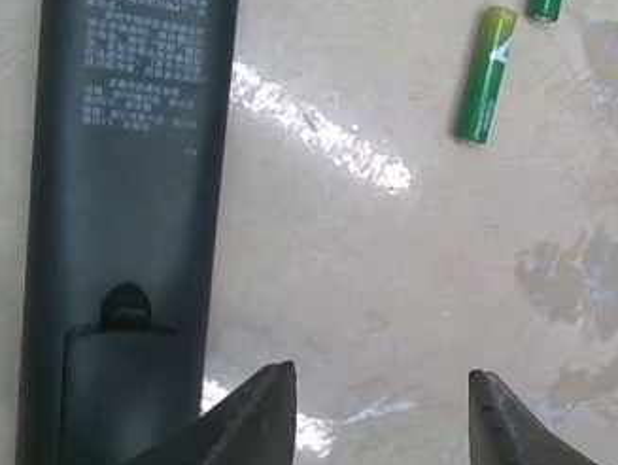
[request] What's the distance to the remote control at 125,167 from the camera position? Measure in centimeters. Use a full sentence.
[reply] Along the camera's viewing axis, the remote control at 125,167 is 19.4 cm out.
[request] Depth of the batteries at 486,74 from the viewer? Measure in centimeters. Use a full sentence.
[reply] The batteries at 486,74 has a depth from the camera of 23.1 cm.
[request] What distance is there between the remote control at 125,167 and the batteries at 486,74? Measure in centimeters. Use a full sentence.
[reply] The remote control at 125,167 and the batteries at 486,74 sit about 11.3 cm from each other.
[request] Depth estimate for pixel 535,2, please. Measure in centimeters. Use a full sentence.
[reply] Measured from the camera, pixel 535,2 is 23.6 cm away.
[request] depth check: pixel 579,101 beyond pixel 254,68? True or false?
[reply] True.
